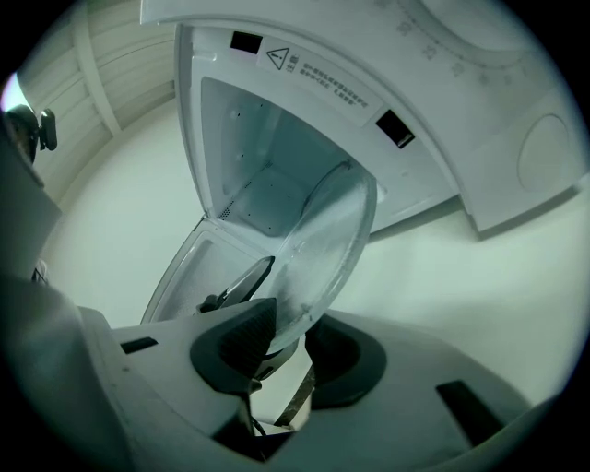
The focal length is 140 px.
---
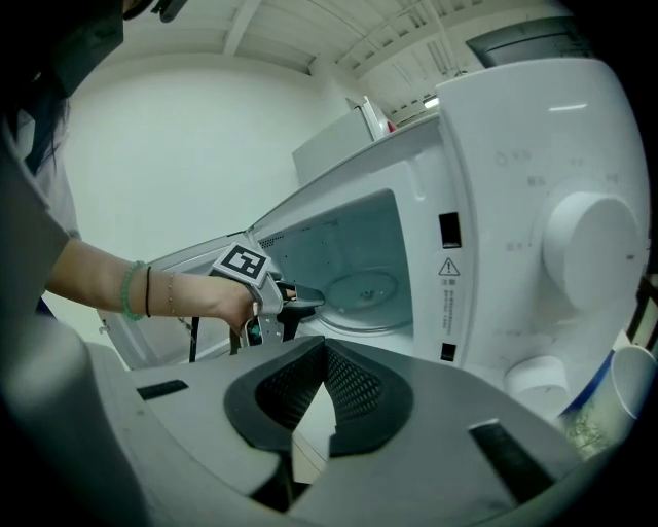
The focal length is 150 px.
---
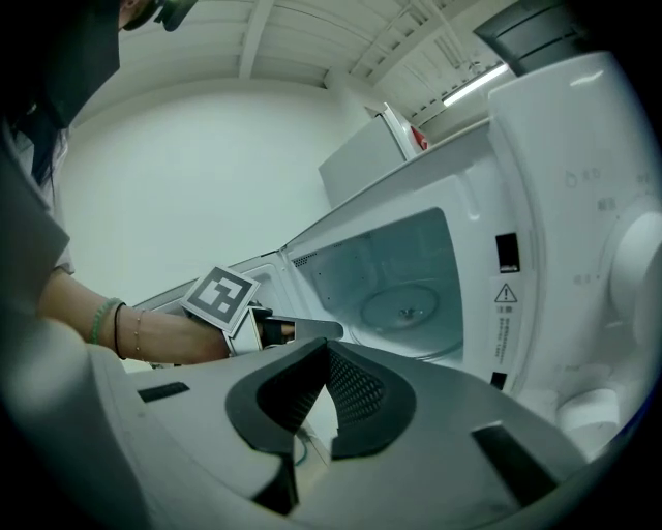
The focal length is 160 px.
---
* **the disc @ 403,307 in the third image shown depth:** 12 in.
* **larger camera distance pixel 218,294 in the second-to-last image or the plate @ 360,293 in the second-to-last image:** The plate @ 360,293 in the second-to-last image.
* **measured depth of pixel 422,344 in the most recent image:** 8 in.
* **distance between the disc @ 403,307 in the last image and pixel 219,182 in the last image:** 39 in.
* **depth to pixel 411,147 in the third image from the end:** 2 in.
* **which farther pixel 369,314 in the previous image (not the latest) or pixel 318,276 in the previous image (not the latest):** Pixel 318,276 in the previous image (not the latest).
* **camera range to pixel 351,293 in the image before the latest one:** 14 in.
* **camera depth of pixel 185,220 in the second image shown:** 22 in.
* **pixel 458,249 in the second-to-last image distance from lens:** 3 in.
